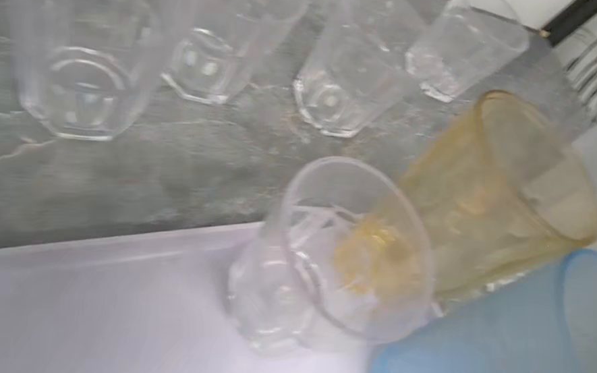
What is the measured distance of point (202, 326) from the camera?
0.829 ft

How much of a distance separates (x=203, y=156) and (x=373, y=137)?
0.524ft

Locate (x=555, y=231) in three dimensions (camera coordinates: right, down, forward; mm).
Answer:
(112, 18, 196)

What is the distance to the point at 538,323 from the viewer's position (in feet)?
0.609

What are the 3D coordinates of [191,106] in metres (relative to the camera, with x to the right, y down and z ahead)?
(-0.074, -0.053, 0.314)

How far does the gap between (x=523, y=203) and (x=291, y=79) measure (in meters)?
0.228

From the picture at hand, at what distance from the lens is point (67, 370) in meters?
0.216

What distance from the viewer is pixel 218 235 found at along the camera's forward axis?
273 mm

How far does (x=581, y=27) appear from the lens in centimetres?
71.8

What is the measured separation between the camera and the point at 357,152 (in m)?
0.376

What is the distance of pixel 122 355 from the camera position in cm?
22.9

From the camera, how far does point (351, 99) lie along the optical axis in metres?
0.350

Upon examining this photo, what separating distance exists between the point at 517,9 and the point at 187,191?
25.19 inches

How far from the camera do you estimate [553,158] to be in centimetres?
24.6

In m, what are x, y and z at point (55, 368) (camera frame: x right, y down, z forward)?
(-0.108, 0.075, 0.214)

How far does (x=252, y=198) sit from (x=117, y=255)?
93 mm
